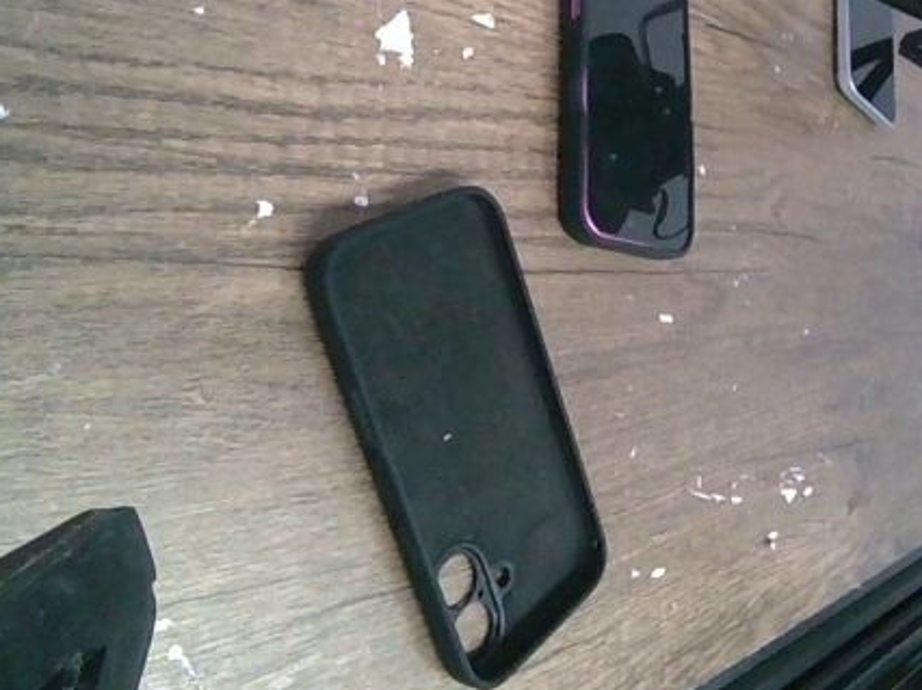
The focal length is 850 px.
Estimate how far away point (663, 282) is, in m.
0.369
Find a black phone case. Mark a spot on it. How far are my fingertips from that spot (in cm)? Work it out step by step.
Where the fingertips would meet: pixel (542, 554), depth ≈ 9.5 cm
Black phone case: pixel (420, 293), depth ≈ 26.9 cm
Ahead = object depth - fingertip depth = 26.9 - 9.5 = 17.4 cm
Right of the fingertips ≈ -3.7 cm
Down from the fingertips ≈ -2.0 cm
Straight-line distance = √(ahead² + right² + down²) = √(17.4² + (-3.7)² + (-2.0)²) = 17.9 cm
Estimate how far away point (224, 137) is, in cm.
23.3
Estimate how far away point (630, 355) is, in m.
0.349
